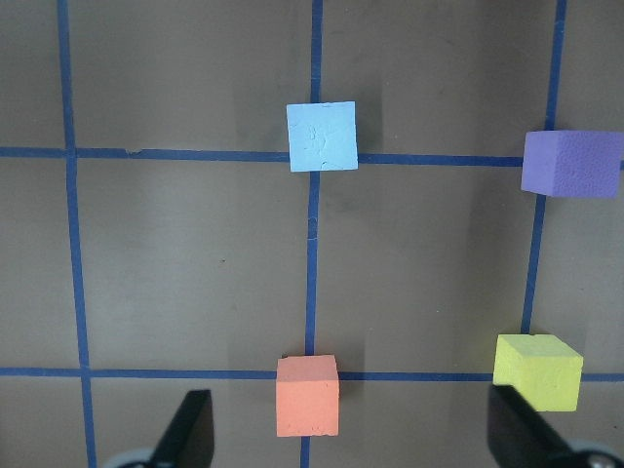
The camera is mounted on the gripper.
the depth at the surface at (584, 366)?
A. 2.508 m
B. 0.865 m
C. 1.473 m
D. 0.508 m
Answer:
D. 0.508 m
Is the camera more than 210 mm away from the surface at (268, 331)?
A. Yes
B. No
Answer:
A. Yes
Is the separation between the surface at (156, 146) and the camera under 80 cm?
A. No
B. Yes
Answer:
B. Yes
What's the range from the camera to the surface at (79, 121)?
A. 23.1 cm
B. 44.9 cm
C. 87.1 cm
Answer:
B. 44.9 cm
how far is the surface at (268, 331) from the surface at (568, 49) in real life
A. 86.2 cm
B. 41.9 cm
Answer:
B. 41.9 cm
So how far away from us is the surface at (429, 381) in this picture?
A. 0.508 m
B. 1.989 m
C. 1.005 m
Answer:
A. 0.508 m
